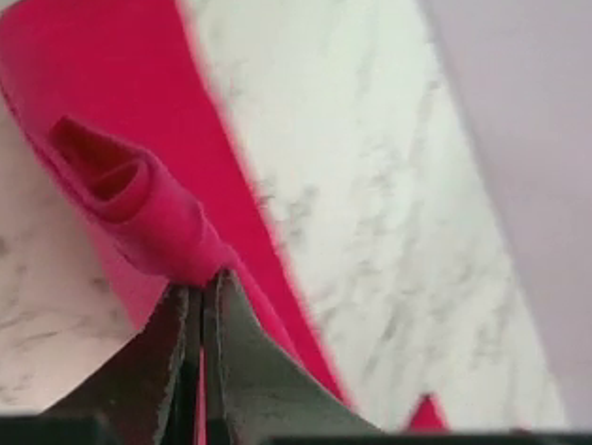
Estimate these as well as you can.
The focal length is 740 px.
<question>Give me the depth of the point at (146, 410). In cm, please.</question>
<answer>Approximately 8 cm</answer>
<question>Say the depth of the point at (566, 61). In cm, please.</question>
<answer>Approximately 62 cm</answer>
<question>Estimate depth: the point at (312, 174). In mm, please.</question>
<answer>Approximately 520 mm</answer>
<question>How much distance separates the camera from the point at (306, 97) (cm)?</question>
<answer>Approximately 51 cm</answer>
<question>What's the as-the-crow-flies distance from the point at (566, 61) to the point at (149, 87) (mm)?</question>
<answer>Approximately 381 mm</answer>
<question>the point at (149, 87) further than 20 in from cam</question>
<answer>No</answer>
